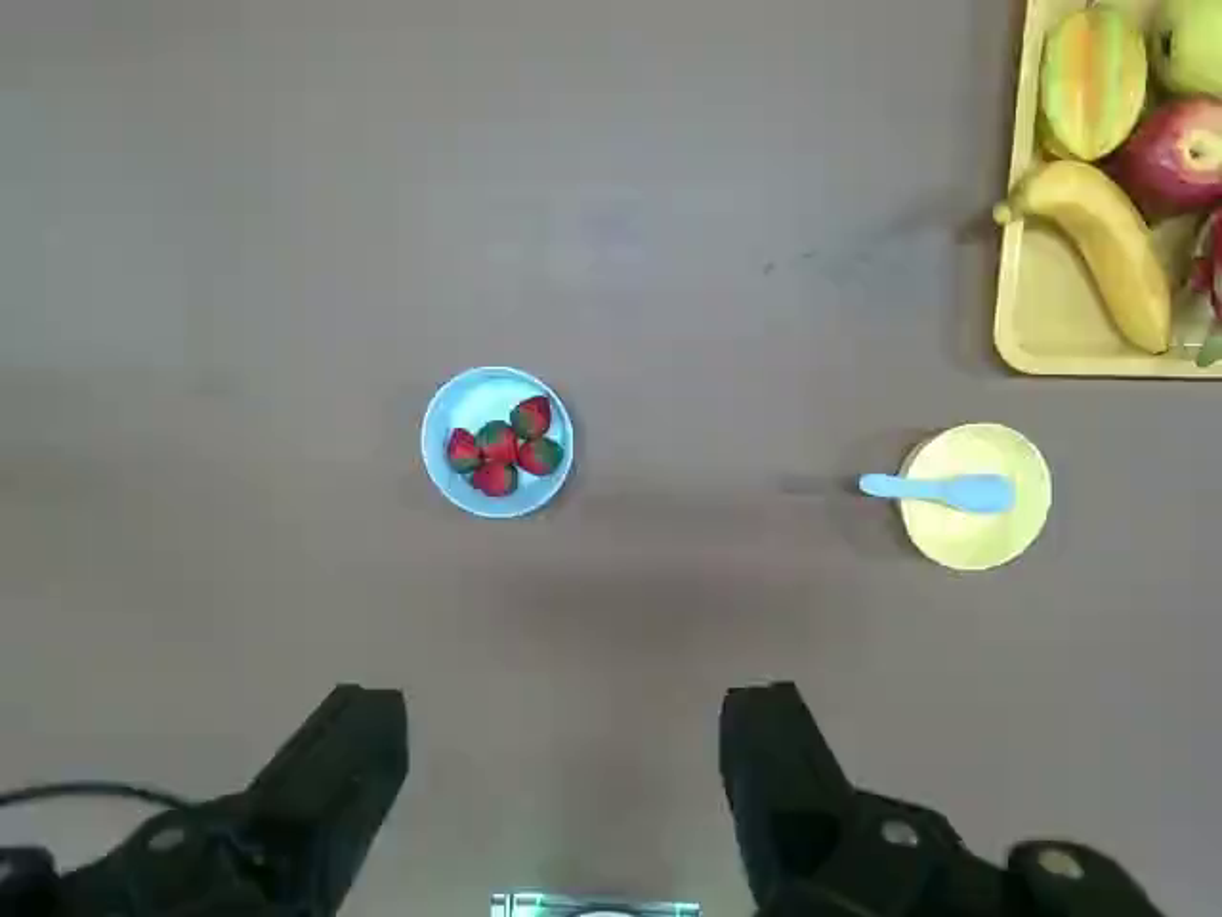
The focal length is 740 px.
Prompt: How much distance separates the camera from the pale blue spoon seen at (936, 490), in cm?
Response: It's roughly 59 centimeters from the lens.

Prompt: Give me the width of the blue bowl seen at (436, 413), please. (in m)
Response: Roughly 0.12 meters.

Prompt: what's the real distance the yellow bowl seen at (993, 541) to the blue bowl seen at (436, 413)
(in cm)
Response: I get 46 centimeters.

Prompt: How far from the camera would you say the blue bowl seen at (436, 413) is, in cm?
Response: Close to 58 centimeters.

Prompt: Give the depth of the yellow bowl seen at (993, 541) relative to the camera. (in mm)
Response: About 599 millimeters from the camera.

